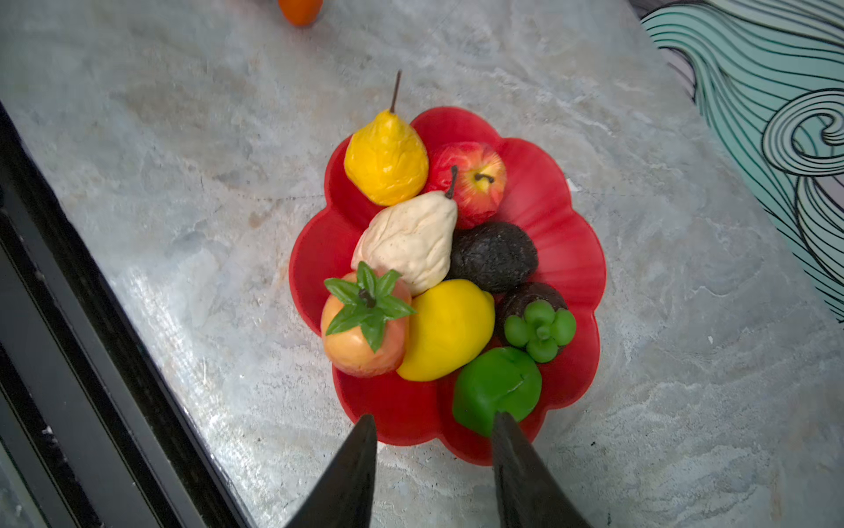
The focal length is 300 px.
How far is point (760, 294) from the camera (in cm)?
40.8
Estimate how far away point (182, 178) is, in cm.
22.5
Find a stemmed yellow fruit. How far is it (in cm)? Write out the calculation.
Location: (385, 163)
Endpoints: (346, 153), (415, 131)
Span in pixels = √((415 - 346)² + (153 - 131)²) = 72 px
Physical span ≈ 4.9 cm
Depth = focal length · physical span / span in pixels = 300 · 4.9 / 72 = 20.4 cm
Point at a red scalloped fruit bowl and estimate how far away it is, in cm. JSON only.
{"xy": [409, 408], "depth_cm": 20.3}
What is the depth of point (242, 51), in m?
0.261
